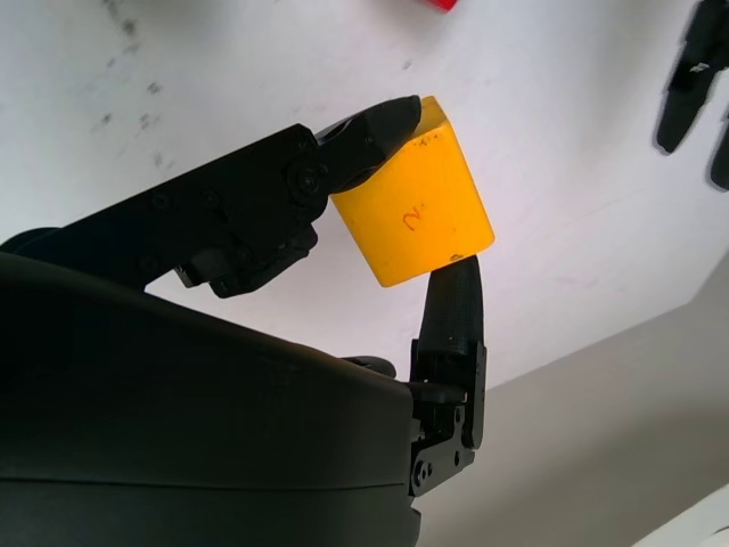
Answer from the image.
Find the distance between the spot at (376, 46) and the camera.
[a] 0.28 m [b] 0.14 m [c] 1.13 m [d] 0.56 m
[a] 0.28 m
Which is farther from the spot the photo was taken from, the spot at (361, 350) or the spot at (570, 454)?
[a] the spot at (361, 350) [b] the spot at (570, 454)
[b] the spot at (570, 454)
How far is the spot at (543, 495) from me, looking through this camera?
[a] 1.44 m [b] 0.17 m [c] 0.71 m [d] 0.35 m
[c] 0.71 m
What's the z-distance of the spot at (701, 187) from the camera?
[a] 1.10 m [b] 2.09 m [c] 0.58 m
[c] 0.58 m
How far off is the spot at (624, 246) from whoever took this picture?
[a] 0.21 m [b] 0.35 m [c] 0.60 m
[c] 0.60 m
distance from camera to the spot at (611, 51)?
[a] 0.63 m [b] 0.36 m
[b] 0.36 m
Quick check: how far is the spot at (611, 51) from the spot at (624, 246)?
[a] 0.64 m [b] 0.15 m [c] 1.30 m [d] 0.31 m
[d] 0.31 m
